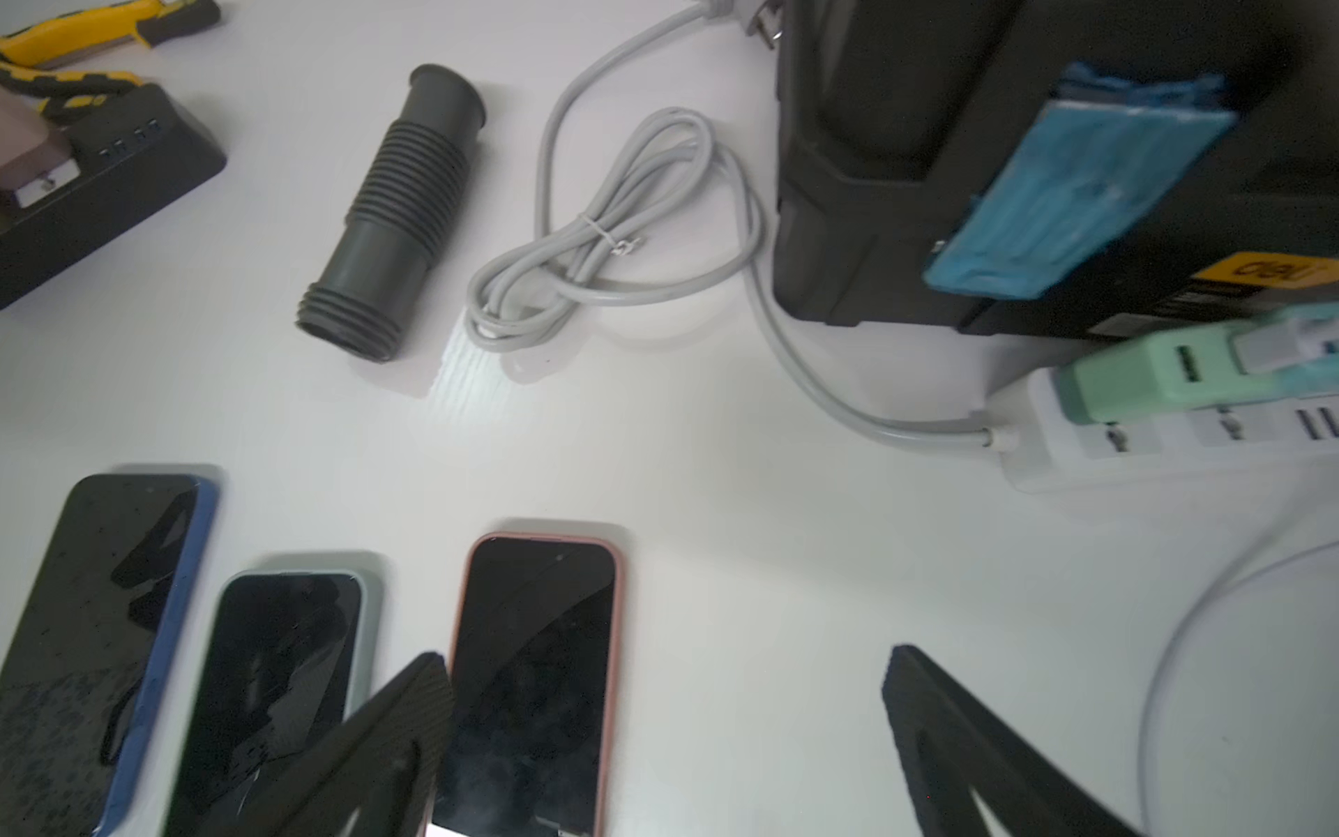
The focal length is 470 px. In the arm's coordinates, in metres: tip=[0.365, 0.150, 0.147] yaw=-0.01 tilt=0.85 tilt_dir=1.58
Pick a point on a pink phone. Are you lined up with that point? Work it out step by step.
Pink phone: pixel (535, 674)
Where the gripper would land if it went straight down: (671, 640)
Error right in the picture ≈ -0.059 m
Error up in the picture ≈ -0.013 m
Picture right, in the arm's axes = (cos(yaw), sin(yaw)) = (cos(-0.01), sin(-0.01)) = (1.000, -0.010)
Picture up, in the arm's axes = (-sin(yaw), cos(yaw)) = (0.010, 1.000)
Move = error right * picture right + error up * picture up = -0.059 * (1.000, -0.010) + (-0.013) * (0.010, 1.000) = (-0.059, -0.012) m
Target = tip + move = (0.365, 0.150) + (-0.059, -0.012) = (0.306, 0.138) m
Length of the move = sqrt((-0.059)^2 + (-0.012)^2) = 0.060 m
Lined up (within 0.02 m)? 0.060 >= 0.02, so no
